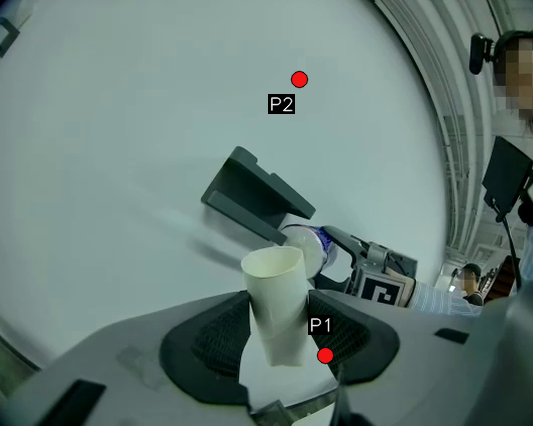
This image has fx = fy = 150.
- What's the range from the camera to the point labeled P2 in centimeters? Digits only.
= 29.7
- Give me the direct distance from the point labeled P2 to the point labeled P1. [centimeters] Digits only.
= 48.3
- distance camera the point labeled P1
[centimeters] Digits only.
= 8.1
